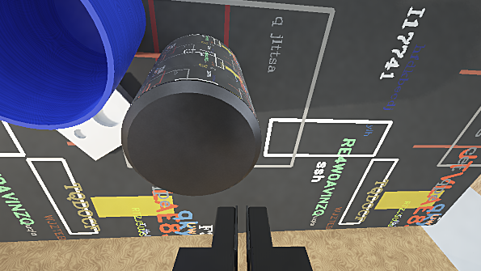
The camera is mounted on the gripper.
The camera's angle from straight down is 33°.
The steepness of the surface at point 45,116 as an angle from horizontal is 89°.
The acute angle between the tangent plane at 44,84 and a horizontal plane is 86°.
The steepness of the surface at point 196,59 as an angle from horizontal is 90°.
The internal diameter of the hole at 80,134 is 1 centimeter.
